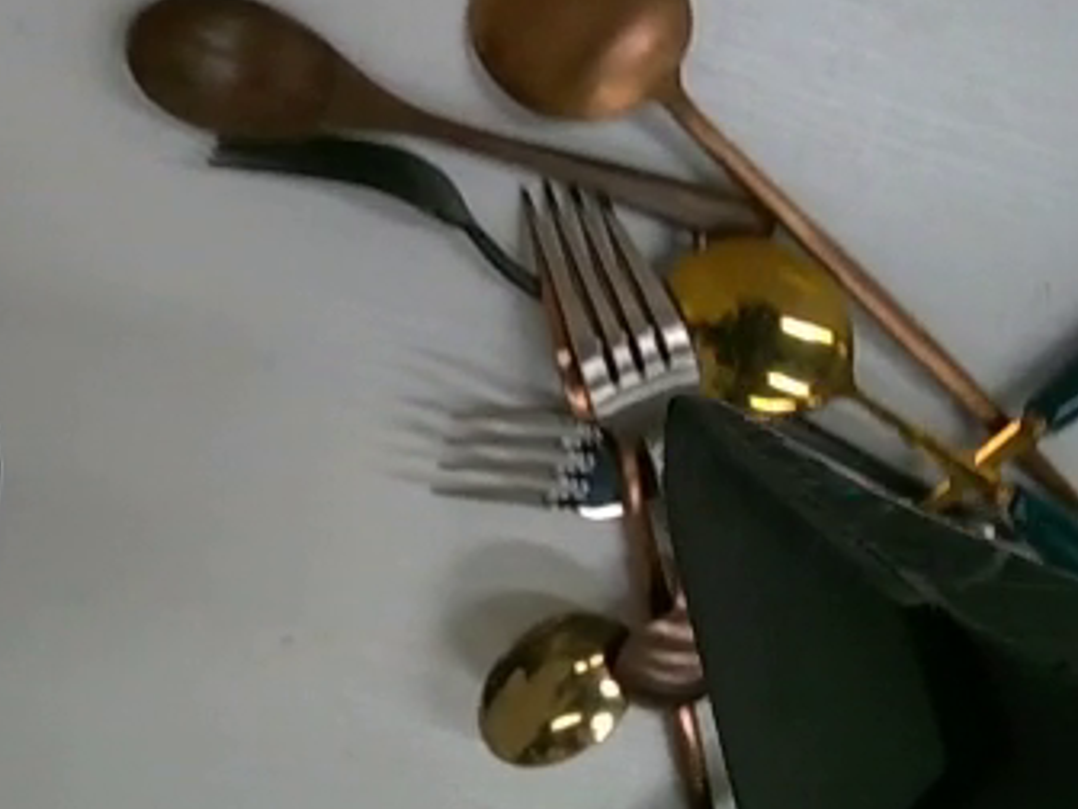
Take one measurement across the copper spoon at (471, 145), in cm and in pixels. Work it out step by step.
True span ≈ 14.7 cm
Endpoints: (130, 32), (714, 227)
Span in pixels = √((714 - 130)² + (227 - 32)²) = 616 px
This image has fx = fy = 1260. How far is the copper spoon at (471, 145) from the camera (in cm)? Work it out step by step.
Distance from the camera = focal length × true span / span in pixels = 1260 × 14.7 / 616 = 30.1 cm
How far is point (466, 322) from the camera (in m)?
0.311
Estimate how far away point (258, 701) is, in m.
0.321
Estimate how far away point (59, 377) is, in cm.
30.7
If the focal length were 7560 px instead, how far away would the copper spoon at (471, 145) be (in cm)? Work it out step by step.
Distance from the camera = focal length × true span / span in pixels = 7560 × 14.7 / 616 = 180.4 cm
